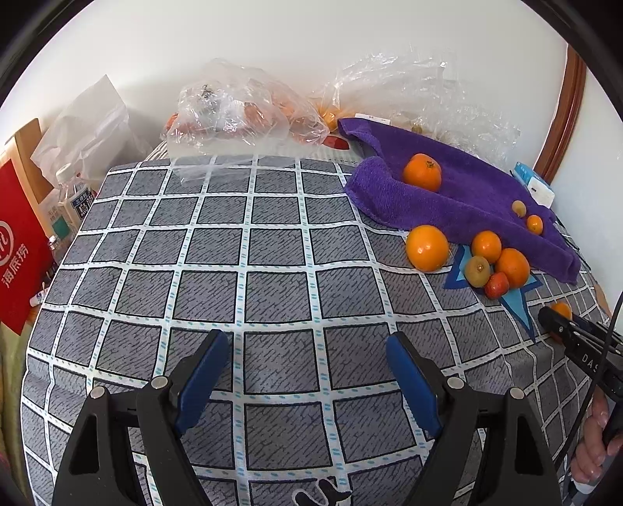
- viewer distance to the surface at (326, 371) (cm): 11.1
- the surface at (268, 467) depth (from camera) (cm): 7.5
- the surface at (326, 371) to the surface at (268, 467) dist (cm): 5.5
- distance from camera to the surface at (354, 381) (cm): 10.8
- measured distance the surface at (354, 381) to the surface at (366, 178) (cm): 15.3
